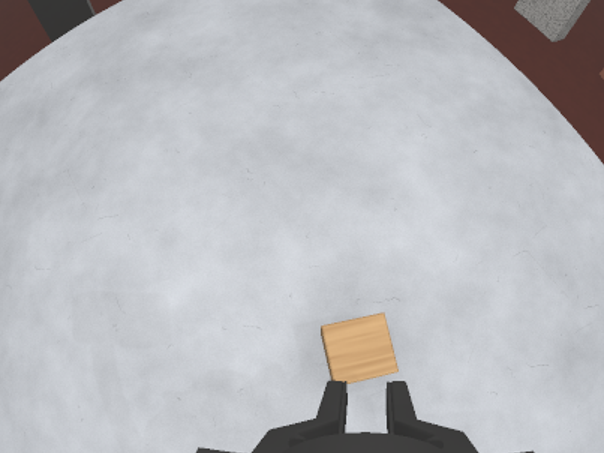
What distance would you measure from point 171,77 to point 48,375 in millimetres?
234

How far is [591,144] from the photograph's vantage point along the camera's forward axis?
122.1cm

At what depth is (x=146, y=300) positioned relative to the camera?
20.6 cm

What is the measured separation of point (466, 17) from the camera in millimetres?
1518

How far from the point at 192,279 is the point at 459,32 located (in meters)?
0.308

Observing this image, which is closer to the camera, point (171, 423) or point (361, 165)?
point (171, 423)

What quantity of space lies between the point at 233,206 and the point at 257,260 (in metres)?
0.039

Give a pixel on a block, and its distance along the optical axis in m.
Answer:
(358,348), 0.161 m

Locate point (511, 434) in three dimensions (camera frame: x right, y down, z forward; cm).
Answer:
(12.0, 12.0, 16.5)

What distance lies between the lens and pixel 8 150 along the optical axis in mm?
260

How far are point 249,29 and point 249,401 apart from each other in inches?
11.33

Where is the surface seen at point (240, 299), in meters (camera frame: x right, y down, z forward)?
(-0.035, 0.040, 0.204)

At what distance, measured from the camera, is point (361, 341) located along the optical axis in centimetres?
16.2

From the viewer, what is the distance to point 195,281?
209 mm

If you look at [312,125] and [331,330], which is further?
[312,125]

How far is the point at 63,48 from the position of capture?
30.8 cm

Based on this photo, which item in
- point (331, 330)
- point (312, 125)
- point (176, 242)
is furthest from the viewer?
point (312, 125)

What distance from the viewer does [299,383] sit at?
0.608 feet
